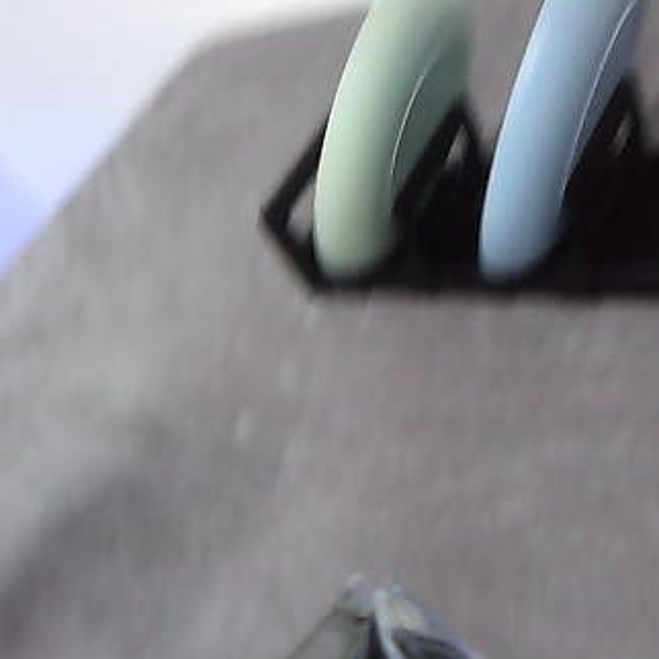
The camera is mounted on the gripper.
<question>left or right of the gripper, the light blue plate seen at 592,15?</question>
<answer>right</answer>
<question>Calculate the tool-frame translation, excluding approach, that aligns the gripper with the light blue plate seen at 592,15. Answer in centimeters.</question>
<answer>right 9.4, up 9.6</answer>
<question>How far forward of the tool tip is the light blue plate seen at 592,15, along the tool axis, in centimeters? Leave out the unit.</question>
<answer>32.1</answer>
